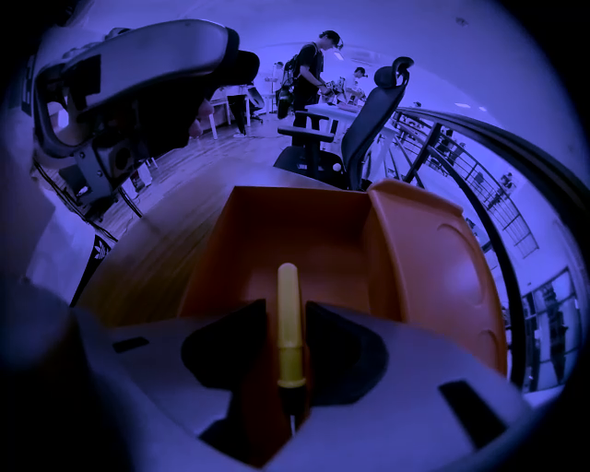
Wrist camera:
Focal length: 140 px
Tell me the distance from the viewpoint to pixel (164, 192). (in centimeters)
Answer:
143.7
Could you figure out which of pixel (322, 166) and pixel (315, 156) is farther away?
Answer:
pixel (322, 166)
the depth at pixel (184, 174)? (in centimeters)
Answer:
166.3
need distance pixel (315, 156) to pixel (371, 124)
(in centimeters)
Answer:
30.4
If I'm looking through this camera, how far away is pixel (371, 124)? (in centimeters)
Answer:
48.3
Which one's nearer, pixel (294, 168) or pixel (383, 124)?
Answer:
pixel (383, 124)
